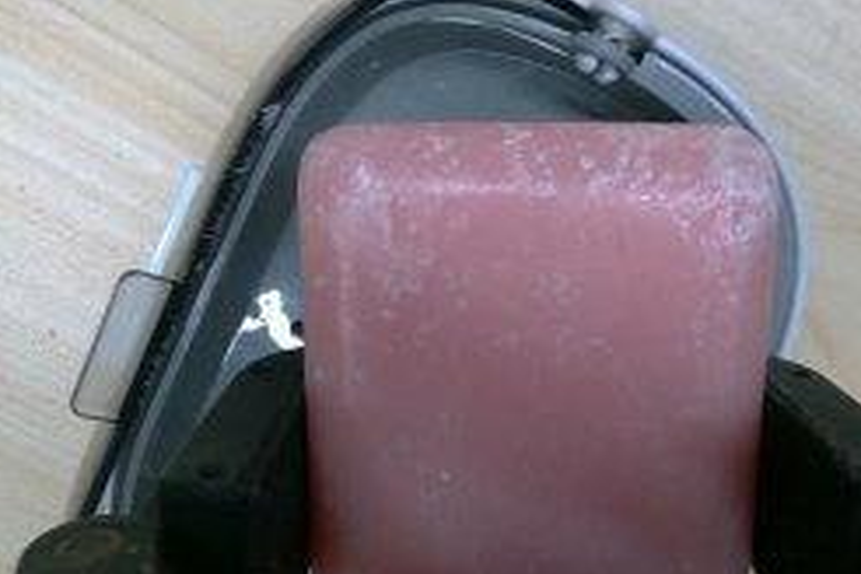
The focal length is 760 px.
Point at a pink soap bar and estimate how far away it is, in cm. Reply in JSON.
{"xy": [537, 257], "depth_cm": 7.2}
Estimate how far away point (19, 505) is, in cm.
16.8
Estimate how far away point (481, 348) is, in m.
0.074
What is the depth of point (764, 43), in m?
0.149
